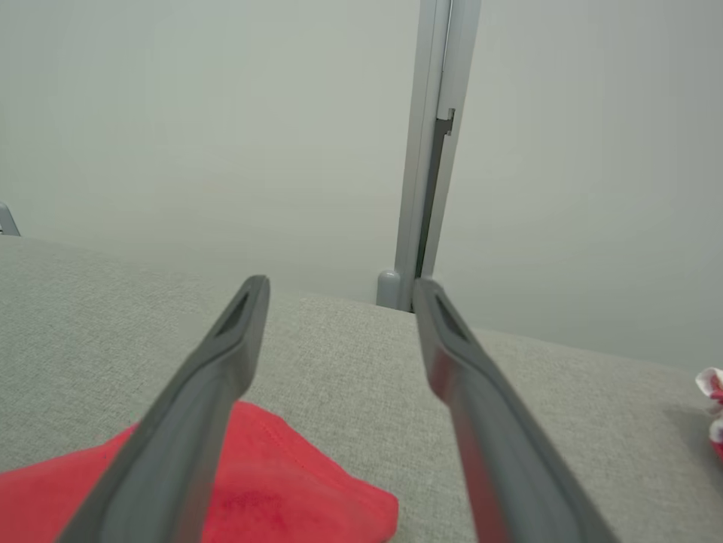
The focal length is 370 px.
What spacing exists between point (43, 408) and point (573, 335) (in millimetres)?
639

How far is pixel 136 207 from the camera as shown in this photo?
71.1 centimetres

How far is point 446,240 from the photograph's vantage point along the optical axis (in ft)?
1.853

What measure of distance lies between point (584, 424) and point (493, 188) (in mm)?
345

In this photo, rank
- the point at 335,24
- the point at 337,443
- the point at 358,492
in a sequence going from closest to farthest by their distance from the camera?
the point at 358,492, the point at 337,443, the point at 335,24

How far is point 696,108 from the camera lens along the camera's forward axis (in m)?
0.402

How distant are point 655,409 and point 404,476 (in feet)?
0.627

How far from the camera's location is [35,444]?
0.195 metres

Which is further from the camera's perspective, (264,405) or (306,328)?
(306,328)

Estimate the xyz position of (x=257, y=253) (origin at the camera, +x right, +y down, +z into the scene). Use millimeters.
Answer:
(-193, -35, 677)

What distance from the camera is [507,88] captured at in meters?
0.447

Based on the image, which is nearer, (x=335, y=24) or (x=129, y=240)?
(x=335, y=24)

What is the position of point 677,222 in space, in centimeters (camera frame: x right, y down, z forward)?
(39.4, -6.2, 46.1)

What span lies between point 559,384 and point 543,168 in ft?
1.018

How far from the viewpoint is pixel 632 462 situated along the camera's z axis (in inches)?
8.51

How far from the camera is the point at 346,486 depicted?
18.1cm

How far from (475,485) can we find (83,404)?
0.253m

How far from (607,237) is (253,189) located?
533mm

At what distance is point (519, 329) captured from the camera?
601 millimetres

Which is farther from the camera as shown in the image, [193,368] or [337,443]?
[337,443]

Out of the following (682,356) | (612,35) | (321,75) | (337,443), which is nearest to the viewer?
(337,443)

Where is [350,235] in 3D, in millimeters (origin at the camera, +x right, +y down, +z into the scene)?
(-18, -60, 606)

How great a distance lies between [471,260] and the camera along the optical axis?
56.8cm
